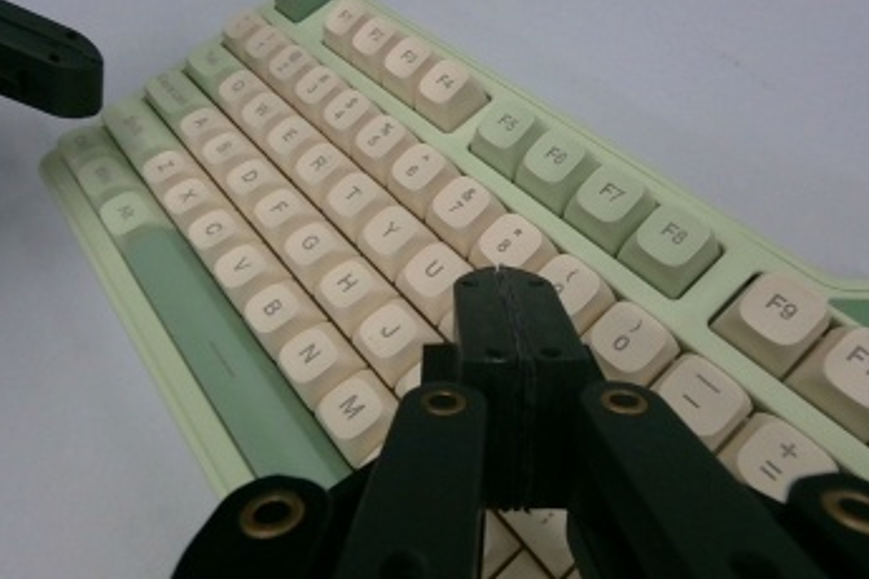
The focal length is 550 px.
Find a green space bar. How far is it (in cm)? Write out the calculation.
Position in the image: (278, 434)
Opposite edges: (199, 382), (257, 342)
Apparent span = √((257 − 199)² + (382 − 342)²) = 70 px
True span ≈ 1.8 cm
Depth = focal length × true span ÷ apparent span = 550 × 1.8 ÷ 70 = 14.1 cm
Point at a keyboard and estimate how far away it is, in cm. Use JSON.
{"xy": [326, 169], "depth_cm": 17.0}
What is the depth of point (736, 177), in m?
0.182
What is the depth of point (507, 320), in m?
0.086
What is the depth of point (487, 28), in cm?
24.5
